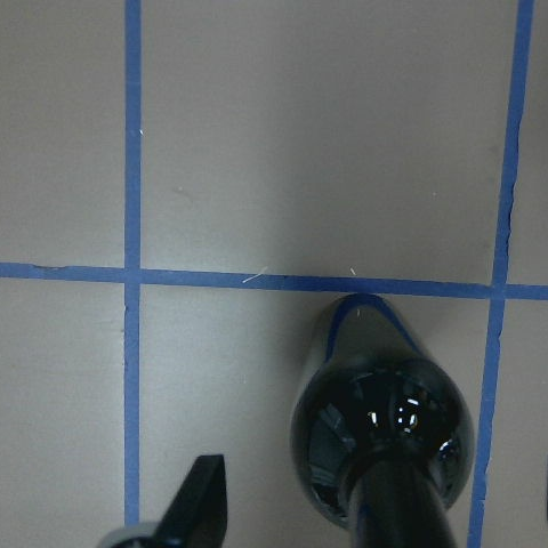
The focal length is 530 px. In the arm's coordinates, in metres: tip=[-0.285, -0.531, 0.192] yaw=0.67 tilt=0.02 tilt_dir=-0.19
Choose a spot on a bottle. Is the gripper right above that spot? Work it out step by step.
Bottle: at (383, 433)
Spot straight below the gripper: (383, 465)
Error right in the picture: about 0.002 m
Error up in the picture: about 0.002 m
Picture right, in the arm's axes = (cos(yaw), sin(yaw)) = (cos(0.67), sin(0.67)) = (0.784, 0.621)
Picture up, in the arm's axes = (-sin(yaw), cos(yaw)) = (-0.621, 0.784)
Move = error right * picture right + error up * picture up = 0.002 * (0.784, 0.621) + 0.002 * (-0.621, 0.784) = (0.000, 0.003) m
Goal = tip + move = (-0.285, -0.531) + (0.000, 0.003) = (-0.285, -0.528) m
Distance to move = sqrt(0.000^2 + 0.003^2) = 0.003 m
Lined up (within 0.02 m)? 0.003 < 0.02, so yes
